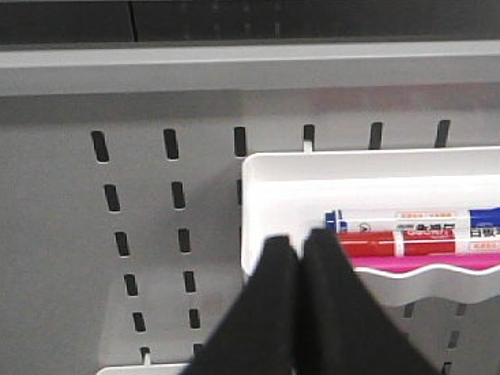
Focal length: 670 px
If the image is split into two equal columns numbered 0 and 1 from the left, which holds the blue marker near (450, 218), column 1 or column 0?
column 1

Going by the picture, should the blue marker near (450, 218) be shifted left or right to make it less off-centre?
left

